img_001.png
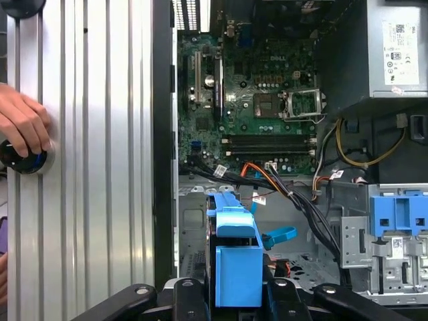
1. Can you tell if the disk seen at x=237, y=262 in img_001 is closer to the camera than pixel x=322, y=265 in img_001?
Yes
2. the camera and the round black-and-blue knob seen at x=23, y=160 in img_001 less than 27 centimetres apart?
No
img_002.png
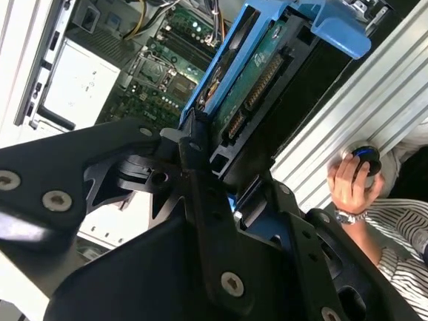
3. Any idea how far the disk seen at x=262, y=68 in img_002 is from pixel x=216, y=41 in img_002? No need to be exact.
39 centimetres
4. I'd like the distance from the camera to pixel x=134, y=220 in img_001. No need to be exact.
47 centimetres
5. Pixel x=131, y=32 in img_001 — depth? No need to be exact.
47 centimetres
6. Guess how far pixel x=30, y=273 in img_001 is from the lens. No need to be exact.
46 centimetres
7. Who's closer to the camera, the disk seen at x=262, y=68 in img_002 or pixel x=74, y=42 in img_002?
The disk seen at x=262, y=68 in img_002
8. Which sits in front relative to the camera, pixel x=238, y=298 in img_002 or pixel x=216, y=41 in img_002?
Pixel x=238, y=298 in img_002
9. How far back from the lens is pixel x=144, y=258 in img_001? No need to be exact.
46 centimetres
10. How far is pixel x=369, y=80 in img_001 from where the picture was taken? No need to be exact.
32 centimetres
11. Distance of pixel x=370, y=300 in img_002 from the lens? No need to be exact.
9 centimetres
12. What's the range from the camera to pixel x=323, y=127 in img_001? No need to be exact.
47 centimetres
